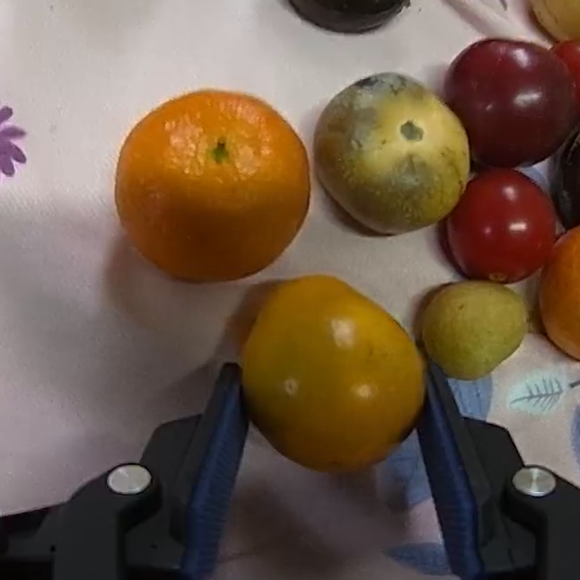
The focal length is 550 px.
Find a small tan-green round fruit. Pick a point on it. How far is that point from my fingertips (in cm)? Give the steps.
Where the fingertips would meet: pixel (328, 380), depth: about 13.1 cm
Small tan-green round fruit: pixel (471, 324), depth: about 13.3 cm
Ahead = object depth - fingertip depth = 13.3 - 13.1 = 0.2 cm
Right of the fingertips: about 3.5 cm
Down from the fingertips: about -1.3 cm
Distance = sqrt(ahead^2 + right^2 + down^2) = sqrt(0.2^2 + 3.5^2 + (-1.3)^2) = 3.7 cm
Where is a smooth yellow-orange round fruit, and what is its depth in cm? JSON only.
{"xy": [331, 381], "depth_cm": 10.1}
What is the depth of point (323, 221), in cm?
14.9
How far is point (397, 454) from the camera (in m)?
0.14
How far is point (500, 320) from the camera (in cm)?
13.4
